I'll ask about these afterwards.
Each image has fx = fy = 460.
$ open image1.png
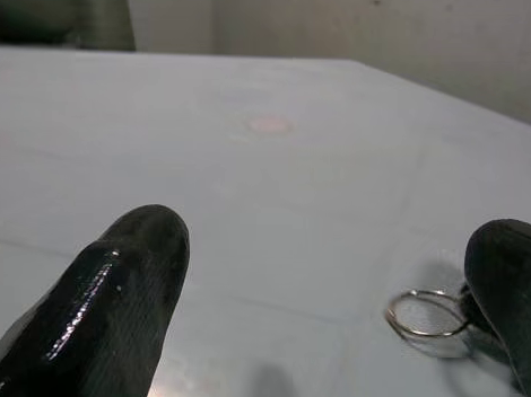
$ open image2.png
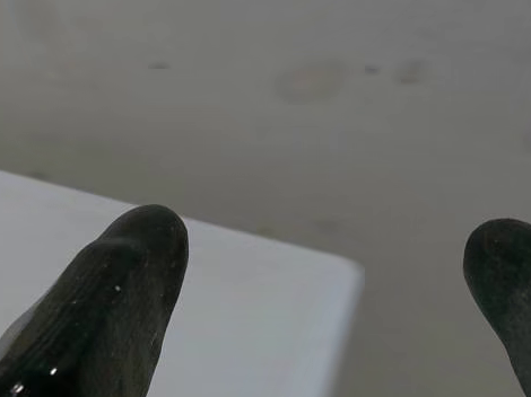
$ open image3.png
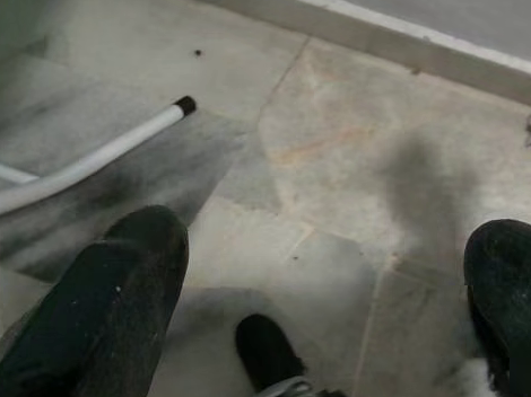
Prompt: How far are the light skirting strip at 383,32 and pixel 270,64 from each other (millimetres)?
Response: roughly 180 millimeters

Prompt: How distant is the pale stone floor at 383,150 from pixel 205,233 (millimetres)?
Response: roughly 296 millimeters

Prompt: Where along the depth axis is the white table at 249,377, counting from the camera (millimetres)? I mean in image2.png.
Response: roughly 284 millimeters

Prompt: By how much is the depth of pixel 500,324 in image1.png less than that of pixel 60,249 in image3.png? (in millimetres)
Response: 610 millimeters

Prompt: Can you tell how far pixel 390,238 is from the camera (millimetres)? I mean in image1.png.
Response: roughly 300 millimeters

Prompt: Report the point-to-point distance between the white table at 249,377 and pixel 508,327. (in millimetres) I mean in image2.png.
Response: roughly 225 millimeters

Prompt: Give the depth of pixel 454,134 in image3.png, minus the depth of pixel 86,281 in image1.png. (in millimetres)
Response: 616 millimeters

